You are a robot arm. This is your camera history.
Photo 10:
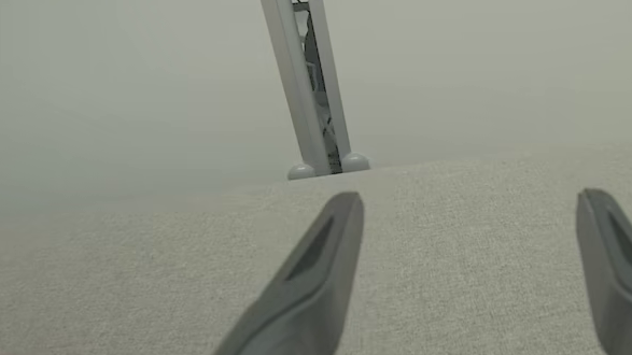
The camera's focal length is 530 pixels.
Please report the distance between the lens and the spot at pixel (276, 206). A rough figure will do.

From the viewpoint of this photo, the spot at pixel (276, 206) is 462 mm away.

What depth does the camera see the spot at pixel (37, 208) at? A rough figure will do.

The distance from the camera to the spot at pixel (37, 208) is 863 mm.

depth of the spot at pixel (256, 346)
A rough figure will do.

The estimated depth of the spot at pixel (256, 346) from the camera is 76 mm.

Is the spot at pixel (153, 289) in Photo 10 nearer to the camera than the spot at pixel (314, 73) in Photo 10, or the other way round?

Between the spot at pixel (153, 289) in Photo 10 and the spot at pixel (314, 73) in Photo 10, the nearer to the camera turns out to be the spot at pixel (153, 289) in Photo 10.

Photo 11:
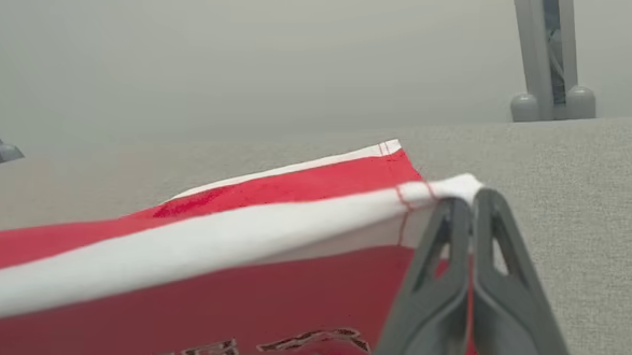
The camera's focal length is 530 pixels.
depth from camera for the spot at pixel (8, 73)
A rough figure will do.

The camera sees the spot at pixel (8, 73) at a depth of 1034 mm.

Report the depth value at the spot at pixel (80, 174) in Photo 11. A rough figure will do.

The estimated depth of the spot at pixel (80, 174) in Photo 11 from the camera is 607 mm.

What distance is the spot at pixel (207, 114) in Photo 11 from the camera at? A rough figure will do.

From the lens, the spot at pixel (207, 114) in Photo 11 is about 931 mm away.

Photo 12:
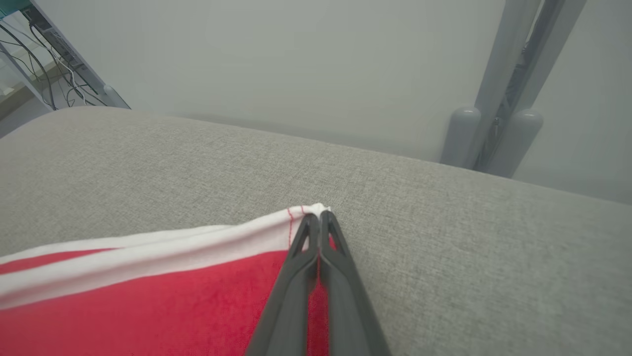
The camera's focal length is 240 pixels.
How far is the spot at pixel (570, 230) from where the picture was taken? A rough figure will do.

The spot at pixel (570, 230) lies at roughly 107 mm from the camera.

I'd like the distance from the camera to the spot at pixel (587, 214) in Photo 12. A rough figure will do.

Relative to the camera, the spot at pixel (587, 214) in Photo 12 sits at a depth of 115 mm.

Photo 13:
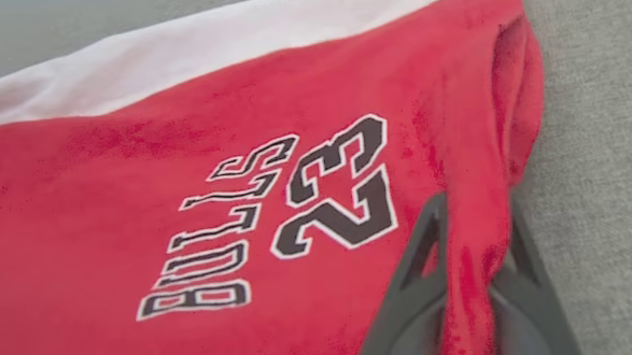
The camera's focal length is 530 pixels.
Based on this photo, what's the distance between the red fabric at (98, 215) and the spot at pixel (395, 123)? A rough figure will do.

The distance of the red fabric at (98, 215) from the spot at pixel (395, 123) is about 88 mm.

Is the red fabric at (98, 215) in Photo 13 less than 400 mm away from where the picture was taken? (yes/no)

Yes

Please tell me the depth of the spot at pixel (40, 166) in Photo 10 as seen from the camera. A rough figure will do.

The distance between the lens and the spot at pixel (40, 166) in Photo 10 is 830 mm.

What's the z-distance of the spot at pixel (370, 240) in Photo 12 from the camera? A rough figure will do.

The distance from the camera to the spot at pixel (370, 240) in Photo 12 is 108 mm.

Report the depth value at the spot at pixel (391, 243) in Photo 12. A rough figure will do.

The estimated depth of the spot at pixel (391, 243) in Photo 12 from the camera is 106 mm.

